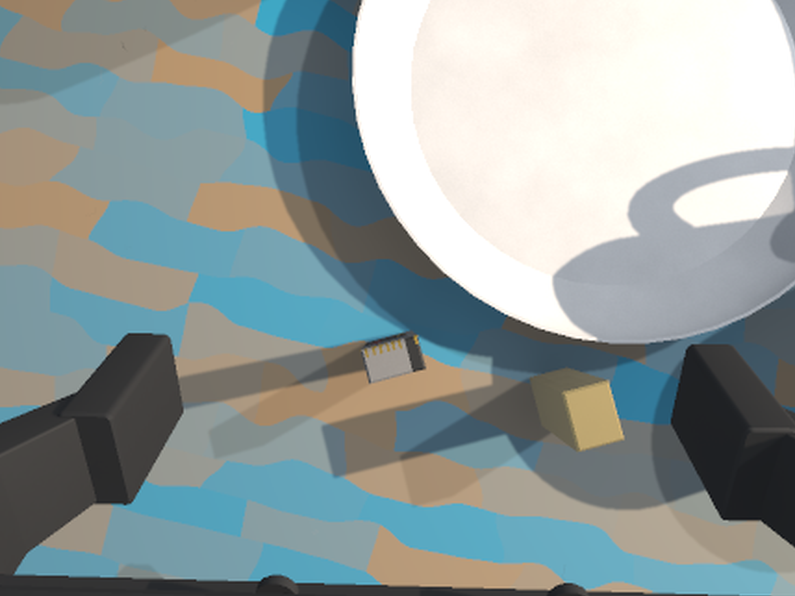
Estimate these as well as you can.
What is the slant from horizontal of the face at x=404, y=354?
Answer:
Around 0 deg.
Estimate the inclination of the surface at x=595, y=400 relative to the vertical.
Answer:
Around 90 deg.
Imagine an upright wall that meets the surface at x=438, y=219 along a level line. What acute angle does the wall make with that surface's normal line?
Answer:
Around 33 deg.
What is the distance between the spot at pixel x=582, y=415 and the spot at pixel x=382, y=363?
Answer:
Around 7.1 cm.
